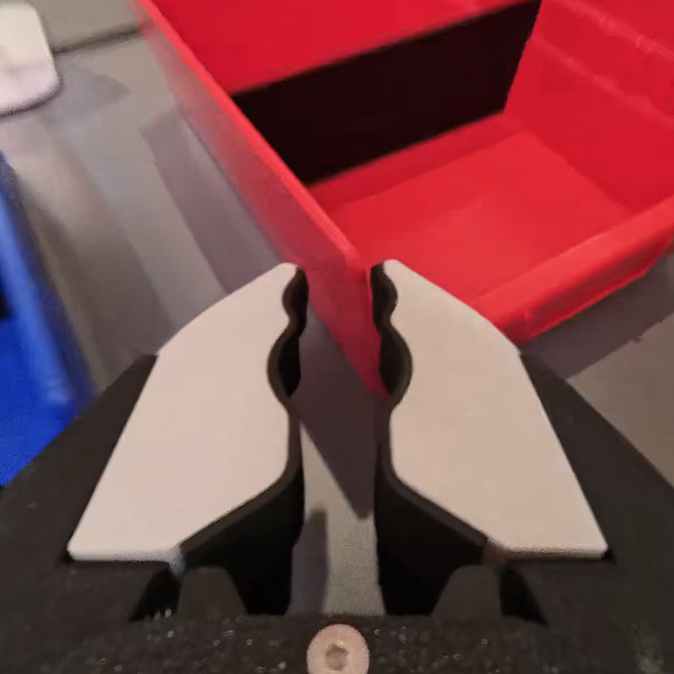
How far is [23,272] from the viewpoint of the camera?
0.138 m

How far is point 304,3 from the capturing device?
1.114 feet

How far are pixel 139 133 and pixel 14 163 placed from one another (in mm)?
79

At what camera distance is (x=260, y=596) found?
0.612ft

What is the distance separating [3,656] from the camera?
5.6cm

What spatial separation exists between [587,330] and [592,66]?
0.476 feet

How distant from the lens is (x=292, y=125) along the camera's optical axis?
0.253 meters

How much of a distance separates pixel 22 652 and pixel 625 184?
0.314m

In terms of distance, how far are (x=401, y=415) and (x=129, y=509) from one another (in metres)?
0.041

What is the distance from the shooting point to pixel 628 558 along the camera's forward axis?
0.063 meters

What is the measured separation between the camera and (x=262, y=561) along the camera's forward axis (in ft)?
0.250

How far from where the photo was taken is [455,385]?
8.7 cm

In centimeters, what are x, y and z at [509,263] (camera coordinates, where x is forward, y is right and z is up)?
(26.3, 9.1, 4.0)

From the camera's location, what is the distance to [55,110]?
0.353 metres

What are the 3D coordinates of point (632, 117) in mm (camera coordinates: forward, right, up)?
(254, 155, 116)

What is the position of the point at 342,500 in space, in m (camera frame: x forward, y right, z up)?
(0.204, 0.003, -0.063)
